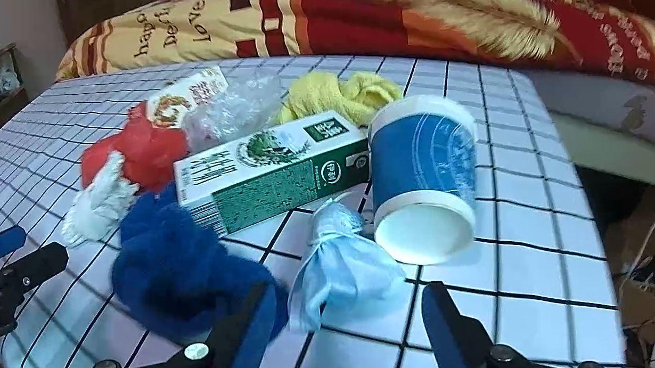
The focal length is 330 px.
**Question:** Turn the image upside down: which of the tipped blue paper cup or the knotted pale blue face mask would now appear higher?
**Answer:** the knotted pale blue face mask

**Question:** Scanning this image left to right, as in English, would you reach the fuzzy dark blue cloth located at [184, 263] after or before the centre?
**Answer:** before

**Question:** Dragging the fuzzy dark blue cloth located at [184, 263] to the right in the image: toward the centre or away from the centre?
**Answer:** toward the centre

